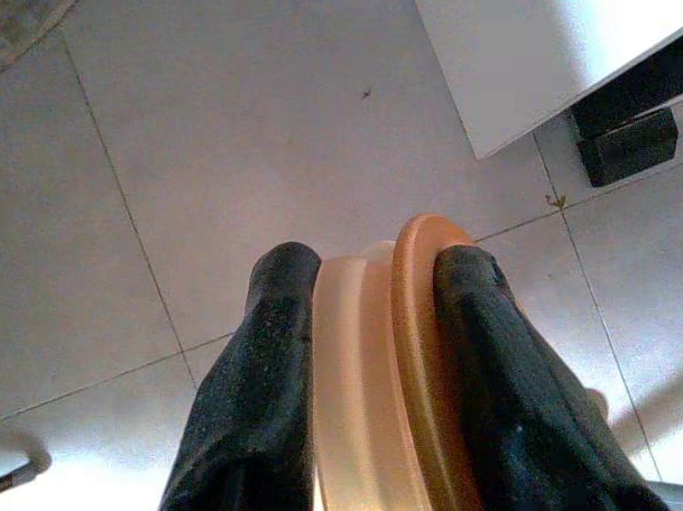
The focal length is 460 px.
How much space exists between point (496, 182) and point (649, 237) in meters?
0.223

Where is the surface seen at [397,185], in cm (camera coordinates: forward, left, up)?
(60.9, -7.4, 9.3)

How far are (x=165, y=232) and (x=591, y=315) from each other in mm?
597

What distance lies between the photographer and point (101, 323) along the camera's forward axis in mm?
660

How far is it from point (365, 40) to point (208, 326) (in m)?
0.445

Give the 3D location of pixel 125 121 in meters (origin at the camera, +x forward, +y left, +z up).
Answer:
(0.628, 0.301, 0.186)

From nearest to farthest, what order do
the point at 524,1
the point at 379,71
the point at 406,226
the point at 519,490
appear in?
the point at 519,490, the point at 406,226, the point at 524,1, the point at 379,71

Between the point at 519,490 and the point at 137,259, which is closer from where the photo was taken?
the point at 519,490

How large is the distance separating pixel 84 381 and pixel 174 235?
0.262 metres

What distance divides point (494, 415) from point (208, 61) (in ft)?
2.130

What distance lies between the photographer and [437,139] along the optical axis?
1.980ft

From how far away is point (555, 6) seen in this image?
369 mm

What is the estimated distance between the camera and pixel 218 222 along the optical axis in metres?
0.624

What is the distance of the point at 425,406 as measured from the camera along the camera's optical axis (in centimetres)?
7.0

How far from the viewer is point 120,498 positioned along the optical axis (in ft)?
2.258

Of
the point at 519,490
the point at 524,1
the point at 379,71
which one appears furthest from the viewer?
the point at 379,71

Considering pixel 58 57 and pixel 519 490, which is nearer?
pixel 519 490

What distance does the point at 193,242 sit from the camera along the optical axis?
2.070 ft

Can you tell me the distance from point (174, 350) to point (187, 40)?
431mm

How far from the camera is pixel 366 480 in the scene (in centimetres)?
7.6

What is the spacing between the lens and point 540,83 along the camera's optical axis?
433 mm

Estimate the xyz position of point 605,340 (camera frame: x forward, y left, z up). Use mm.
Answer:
(626, -360, -116)
